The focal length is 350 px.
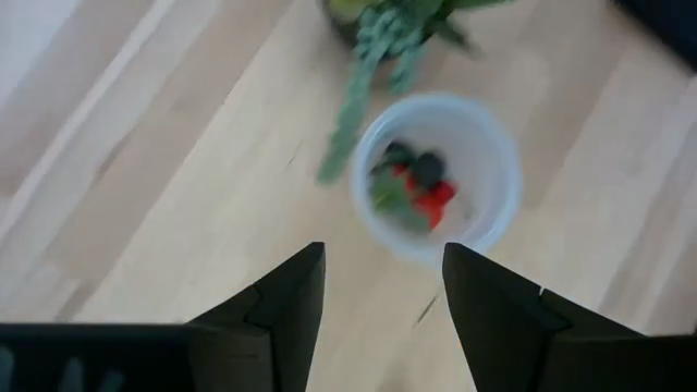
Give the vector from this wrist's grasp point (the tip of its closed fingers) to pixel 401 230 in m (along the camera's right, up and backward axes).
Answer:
(0.030, -0.005, -0.178)

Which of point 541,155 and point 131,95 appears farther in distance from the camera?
point 541,155

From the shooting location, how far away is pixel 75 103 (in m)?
0.28

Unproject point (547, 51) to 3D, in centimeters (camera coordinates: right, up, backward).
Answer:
(18.0, 13.7, -32.1)

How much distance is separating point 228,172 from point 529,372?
273mm

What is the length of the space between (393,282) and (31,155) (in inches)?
12.28

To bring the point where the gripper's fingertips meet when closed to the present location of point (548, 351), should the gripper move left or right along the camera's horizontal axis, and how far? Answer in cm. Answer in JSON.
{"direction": "right", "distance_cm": 2.1}

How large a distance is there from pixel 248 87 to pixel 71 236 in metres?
0.19

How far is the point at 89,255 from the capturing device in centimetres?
28.0

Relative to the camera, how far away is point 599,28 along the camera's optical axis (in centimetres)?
32.7

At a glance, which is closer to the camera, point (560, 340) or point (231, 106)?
point (560, 340)

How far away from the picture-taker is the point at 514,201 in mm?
227

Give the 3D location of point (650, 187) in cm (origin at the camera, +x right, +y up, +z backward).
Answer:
(27.8, 1.2, -32.5)

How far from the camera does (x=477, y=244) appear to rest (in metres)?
0.23

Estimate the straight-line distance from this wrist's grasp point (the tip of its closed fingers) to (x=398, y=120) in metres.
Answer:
0.15

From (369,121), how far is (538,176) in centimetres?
16.0

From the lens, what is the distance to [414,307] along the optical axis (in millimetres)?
301

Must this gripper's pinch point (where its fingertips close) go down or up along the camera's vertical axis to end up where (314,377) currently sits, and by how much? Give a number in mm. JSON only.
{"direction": "down", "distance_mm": 128}

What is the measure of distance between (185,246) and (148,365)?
0.28 m

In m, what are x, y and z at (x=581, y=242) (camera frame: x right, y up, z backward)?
(0.207, -0.038, -0.317)

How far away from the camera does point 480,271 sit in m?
0.08

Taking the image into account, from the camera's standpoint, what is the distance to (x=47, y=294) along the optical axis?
27.6cm

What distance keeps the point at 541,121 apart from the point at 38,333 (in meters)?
0.36

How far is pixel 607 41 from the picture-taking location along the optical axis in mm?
327

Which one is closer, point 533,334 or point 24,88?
point 533,334
